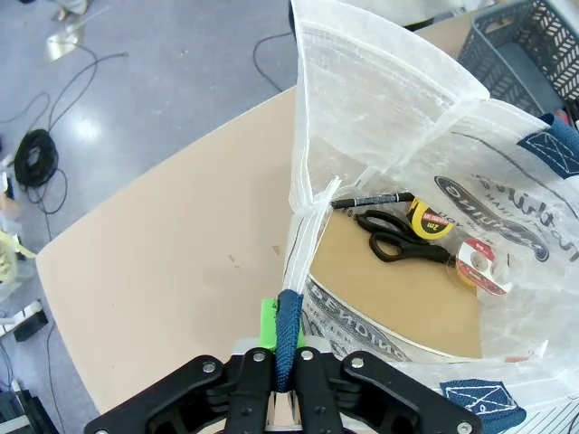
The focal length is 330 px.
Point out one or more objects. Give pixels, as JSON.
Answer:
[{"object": "yellow tape measure", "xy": [428, 217]}]

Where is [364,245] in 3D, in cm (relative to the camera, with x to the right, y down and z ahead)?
(8.2, 2.6, 34.7)

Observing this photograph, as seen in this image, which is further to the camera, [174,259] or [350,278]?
[174,259]

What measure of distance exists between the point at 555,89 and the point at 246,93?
1.25 m

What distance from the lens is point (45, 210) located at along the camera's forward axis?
56.01 inches

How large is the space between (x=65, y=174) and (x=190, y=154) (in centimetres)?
145.1

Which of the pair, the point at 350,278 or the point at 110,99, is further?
the point at 110,99

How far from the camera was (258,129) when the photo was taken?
16.85 inches

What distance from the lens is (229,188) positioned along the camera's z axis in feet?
1.38

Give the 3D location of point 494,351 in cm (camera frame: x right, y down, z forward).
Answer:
(22.6, 14.3, 29.1)

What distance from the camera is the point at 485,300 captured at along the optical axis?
0.32 m

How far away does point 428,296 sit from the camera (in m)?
0.33

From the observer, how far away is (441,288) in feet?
1.09

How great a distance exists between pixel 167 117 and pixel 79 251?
115.4cm

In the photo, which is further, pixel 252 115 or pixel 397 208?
pixel 252 115

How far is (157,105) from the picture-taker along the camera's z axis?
1.44 metres

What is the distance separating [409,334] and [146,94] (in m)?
1.60

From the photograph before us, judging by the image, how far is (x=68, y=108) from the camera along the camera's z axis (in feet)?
4.96
